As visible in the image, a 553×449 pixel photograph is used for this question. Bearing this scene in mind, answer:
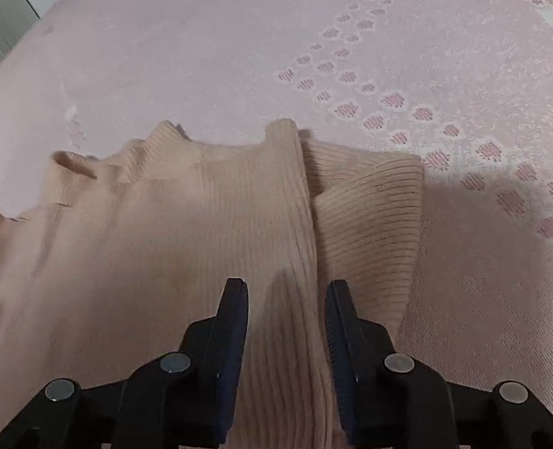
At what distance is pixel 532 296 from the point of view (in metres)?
0.149

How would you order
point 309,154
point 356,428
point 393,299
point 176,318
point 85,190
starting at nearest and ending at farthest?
point 356,428, point 393,299, point 176,318, point 309,154, point 85,190

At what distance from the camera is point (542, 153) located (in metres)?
0.183

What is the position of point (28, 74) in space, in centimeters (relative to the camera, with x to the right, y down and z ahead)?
(-53.2, -30.7, 64.1)

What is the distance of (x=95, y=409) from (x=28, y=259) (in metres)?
0.241

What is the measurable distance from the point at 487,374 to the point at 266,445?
0.325ft

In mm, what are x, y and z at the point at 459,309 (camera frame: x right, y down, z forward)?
(85, 41, 161)

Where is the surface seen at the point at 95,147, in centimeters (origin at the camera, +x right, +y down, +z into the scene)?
(-18.0, -7.3, 34.4)

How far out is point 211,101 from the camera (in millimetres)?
315

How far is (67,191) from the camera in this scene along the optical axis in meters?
0.285

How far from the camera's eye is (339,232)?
0.180 metres

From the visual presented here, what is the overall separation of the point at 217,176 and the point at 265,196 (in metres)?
0.043

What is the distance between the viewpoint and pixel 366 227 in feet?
0.574

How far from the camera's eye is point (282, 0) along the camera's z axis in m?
0.389

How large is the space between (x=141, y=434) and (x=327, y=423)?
0.096 m

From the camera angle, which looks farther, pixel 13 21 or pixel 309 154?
pixel 13 21

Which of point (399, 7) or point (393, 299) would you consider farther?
point (399, 7)

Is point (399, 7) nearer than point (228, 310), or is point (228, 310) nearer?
point (228, 310)

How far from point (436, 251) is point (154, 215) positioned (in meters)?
0.167

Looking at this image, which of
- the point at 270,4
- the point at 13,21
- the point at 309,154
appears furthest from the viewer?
the point at 13,21

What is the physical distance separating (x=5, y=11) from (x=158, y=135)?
2.413 metres

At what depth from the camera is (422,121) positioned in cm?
22.6

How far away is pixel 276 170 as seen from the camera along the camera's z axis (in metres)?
0.218
